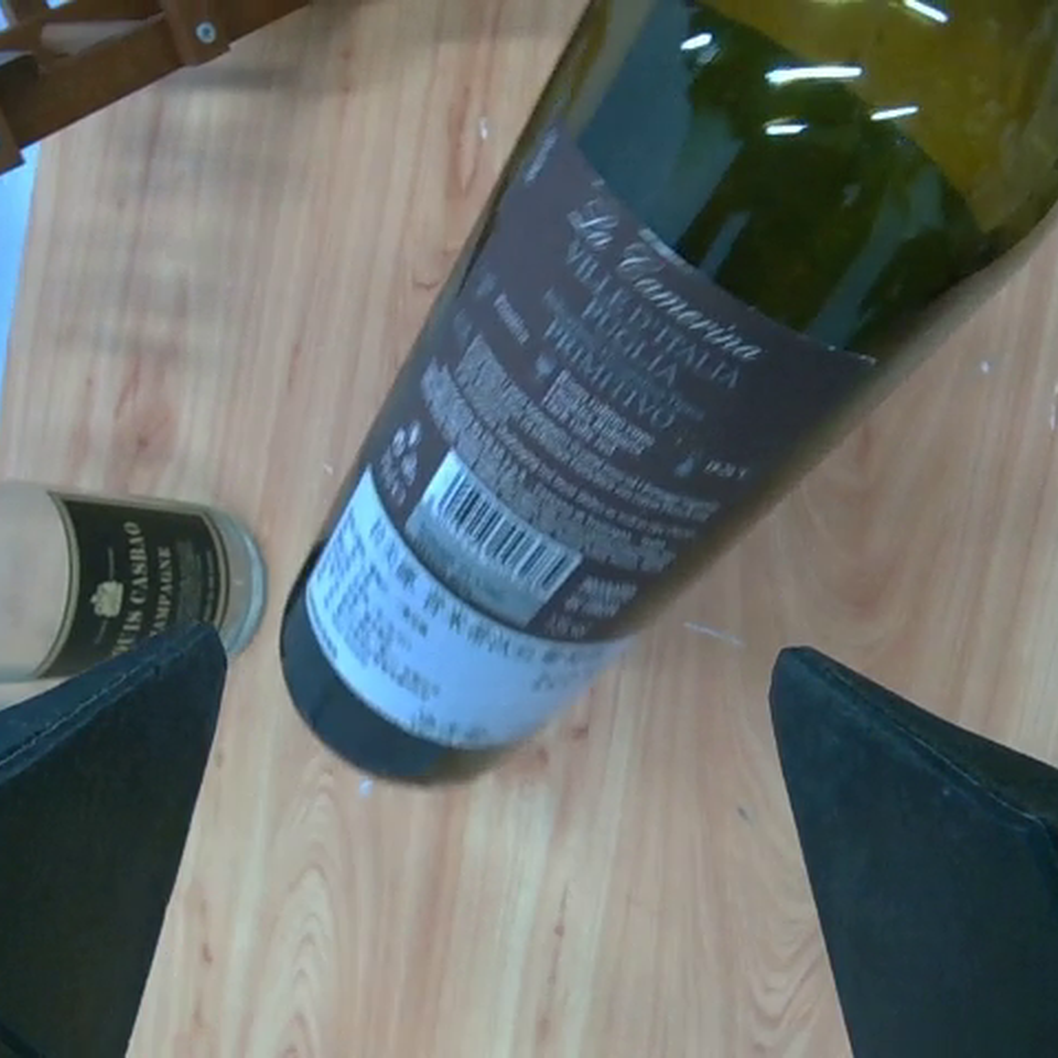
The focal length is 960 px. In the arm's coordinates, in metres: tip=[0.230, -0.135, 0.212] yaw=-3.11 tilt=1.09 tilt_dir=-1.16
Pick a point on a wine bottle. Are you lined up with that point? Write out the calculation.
Wine bottle: pixel (796, 164)
Where the gripper would land if lowered straight down: (609, 654)
Error right in the image: about 0.053 m
Error up in the image: about 0.060 m
Image right, in the arm's axes = (cos(yaw), sin(yaw)) = (cos(-3.11), sin(-3.11)) = (-1.000, -0.032)
Image up, in the arm's axes = (-sin(yaw), cos(yaw)) = (0.032, -1.000)
Move = error right * image right + error up * image up = 0.053 * (-1.000, -0.032) + 0.060 * (0.032, -1.000) = (-0.051, -0.062) m
Target = tip + move = (0.230, -0.135) + (-0.051, -0.062) = (0.179, -0.197) m
Length of the move = sqrt((-0.051)^2 + (-0.062)^2) = 0.080 m
Lined up (within 0.02 m)? 0.080 >= 0.02, so no
